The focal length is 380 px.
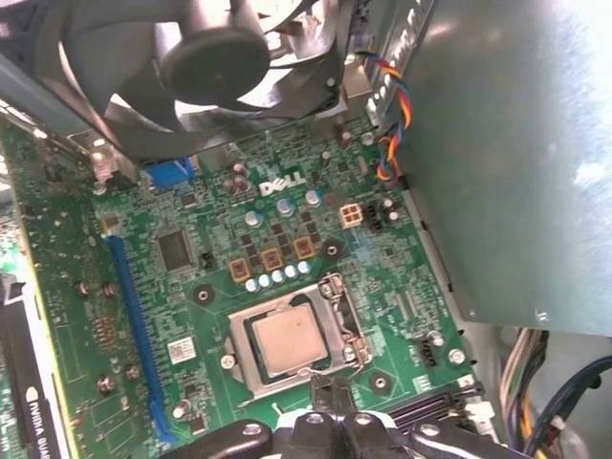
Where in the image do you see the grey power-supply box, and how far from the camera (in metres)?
(516,162), 0.127 metres

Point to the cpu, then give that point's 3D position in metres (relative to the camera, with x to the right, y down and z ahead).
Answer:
(288, 341), at (-0.009, 0.056, 0.198)

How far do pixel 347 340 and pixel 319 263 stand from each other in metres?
0.044

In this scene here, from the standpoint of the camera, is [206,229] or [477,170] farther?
[206,229]

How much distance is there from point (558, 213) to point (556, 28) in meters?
0.053

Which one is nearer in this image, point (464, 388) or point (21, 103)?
point (21, 103)

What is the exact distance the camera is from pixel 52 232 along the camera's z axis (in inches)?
6.11

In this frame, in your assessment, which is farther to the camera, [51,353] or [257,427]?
[51,353]

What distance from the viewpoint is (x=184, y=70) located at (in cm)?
11.7

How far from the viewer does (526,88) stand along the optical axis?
111 mm

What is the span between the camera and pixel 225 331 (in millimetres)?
205

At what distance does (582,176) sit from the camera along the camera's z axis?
103mm

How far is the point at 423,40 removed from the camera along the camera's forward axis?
0.159 meters

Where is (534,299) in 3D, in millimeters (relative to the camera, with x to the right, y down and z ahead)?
(88, 25, 144)

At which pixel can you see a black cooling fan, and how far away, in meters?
(215, 57), 0.117 meters

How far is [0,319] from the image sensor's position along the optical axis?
0.136 m

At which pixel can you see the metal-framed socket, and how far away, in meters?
(337, 296), 0.205 meters

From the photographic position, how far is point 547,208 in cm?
12.0

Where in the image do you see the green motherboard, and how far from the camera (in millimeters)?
(221,286), 209 millimeters

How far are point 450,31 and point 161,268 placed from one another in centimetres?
18.0

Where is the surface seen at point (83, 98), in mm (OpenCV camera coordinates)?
(-72, -44, 120)

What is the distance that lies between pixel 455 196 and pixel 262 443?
0.457ft
